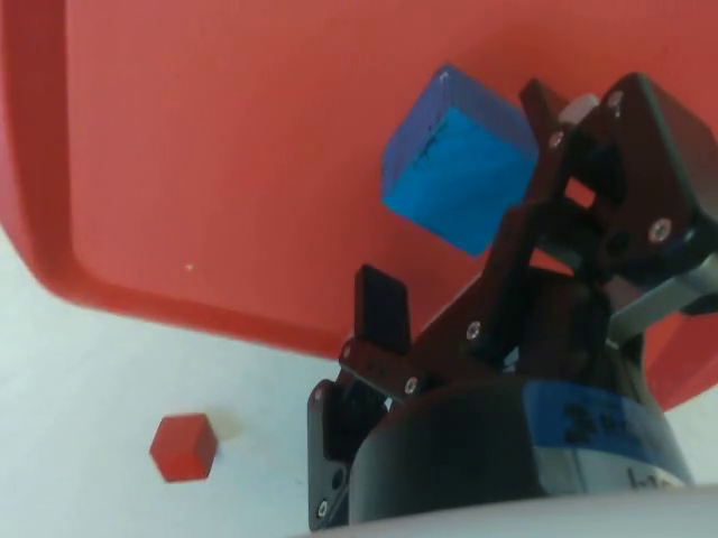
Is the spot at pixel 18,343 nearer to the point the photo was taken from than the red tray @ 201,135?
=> No
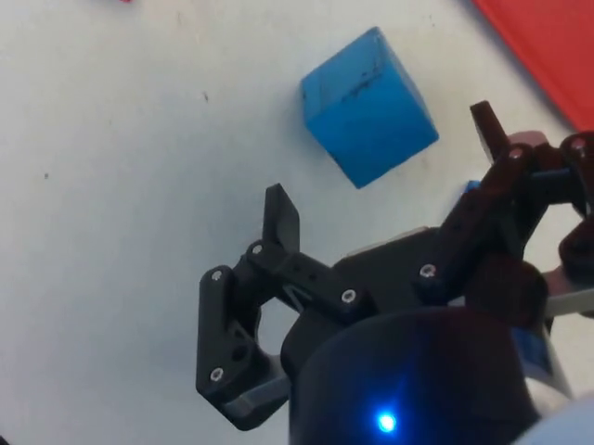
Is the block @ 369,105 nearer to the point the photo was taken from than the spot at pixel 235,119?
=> Yes
